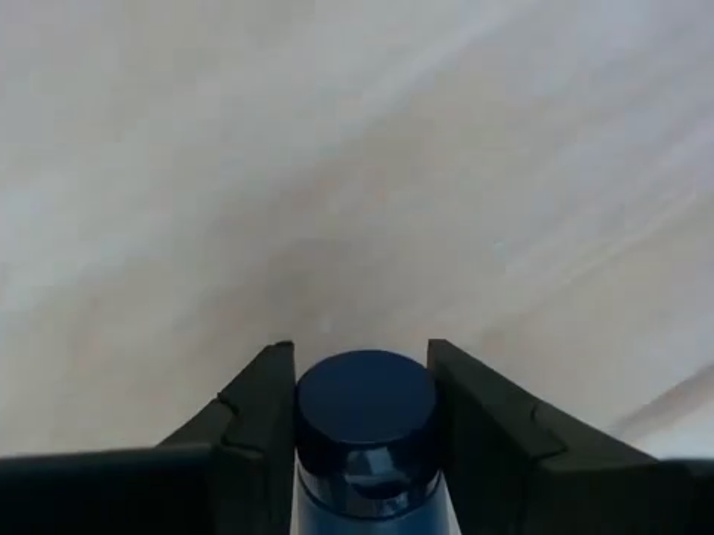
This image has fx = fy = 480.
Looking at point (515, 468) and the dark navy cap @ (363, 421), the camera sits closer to point (515, 468).
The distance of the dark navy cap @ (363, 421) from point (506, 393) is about 2.6 cm.
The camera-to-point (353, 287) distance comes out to 12.1 cm.
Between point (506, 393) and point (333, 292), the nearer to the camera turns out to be point (506, 393).
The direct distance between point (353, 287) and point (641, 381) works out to 8.7 cm.
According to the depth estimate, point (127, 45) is 10.3 cm from the camera.
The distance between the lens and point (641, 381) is 14.0 cm.
